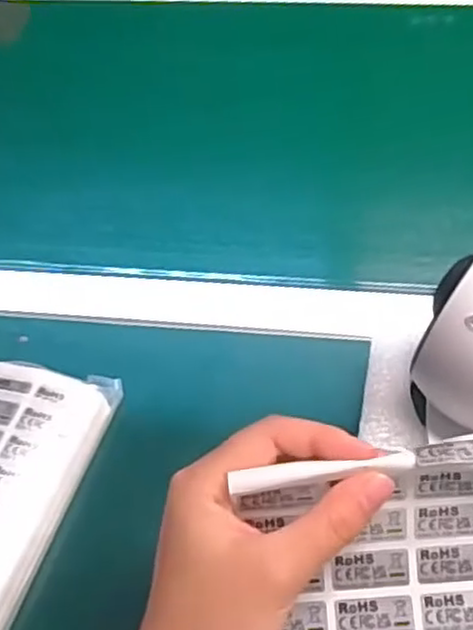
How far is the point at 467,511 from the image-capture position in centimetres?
27.4

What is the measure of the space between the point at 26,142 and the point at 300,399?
82.3cm

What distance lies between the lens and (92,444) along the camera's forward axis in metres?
0.423

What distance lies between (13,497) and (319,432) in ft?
0.656

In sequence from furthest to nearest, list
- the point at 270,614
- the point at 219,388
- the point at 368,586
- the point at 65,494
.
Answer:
the point at 219,388
the point at 65,494
the point at 368,586
the point at 270,614

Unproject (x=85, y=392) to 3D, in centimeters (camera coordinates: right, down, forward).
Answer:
(-9.1, 4.8, 43.2)

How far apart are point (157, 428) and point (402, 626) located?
21.3 cm

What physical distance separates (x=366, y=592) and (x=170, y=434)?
7.69 inches

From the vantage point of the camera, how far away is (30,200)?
3.946 feet

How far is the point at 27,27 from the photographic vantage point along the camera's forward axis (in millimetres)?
998

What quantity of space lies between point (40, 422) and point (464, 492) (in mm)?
249

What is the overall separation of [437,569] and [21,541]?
8.81 inches

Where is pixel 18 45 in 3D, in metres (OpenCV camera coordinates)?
(-0.301, -0.373, 1.016)

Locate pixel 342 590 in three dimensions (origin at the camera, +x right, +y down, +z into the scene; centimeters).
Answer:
(4.4, 11.3, 28.0)

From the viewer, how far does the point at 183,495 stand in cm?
27.5

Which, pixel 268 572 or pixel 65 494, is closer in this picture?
pixel 268 572

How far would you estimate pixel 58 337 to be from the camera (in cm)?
48.1

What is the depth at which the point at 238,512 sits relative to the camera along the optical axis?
27.5cm

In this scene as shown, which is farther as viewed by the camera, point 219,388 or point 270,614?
point 219,388

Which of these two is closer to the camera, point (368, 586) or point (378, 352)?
point (368, 586)

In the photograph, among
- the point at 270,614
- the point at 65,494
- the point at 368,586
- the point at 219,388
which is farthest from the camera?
the point at 219,388

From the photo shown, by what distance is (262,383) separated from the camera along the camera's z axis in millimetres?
466

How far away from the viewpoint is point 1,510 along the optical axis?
385 millimetres
